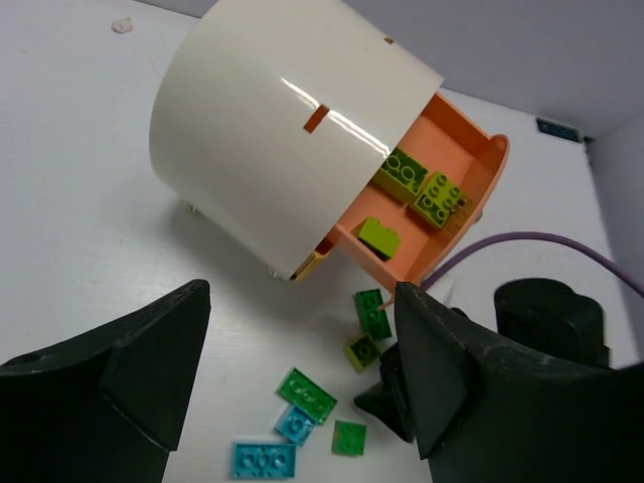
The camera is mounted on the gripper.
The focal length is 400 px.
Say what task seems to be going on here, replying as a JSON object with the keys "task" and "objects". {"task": "sorting or tidying toy bricks into or out of a container", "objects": ["toy bricks", "white rounded container with an orange interior"]}
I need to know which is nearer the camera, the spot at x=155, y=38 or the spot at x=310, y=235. the spot at x=310, y=235
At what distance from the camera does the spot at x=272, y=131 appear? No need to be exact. 28 centimetres
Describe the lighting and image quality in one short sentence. The lighting is rather dim and the image is slightly soft, with bright reflections on the glossy white surface.
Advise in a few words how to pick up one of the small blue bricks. Grip it gently by opposite sides.
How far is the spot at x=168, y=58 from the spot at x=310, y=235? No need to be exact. 39 centimetres
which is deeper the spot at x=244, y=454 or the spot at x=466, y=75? the spot at x=466, y=75
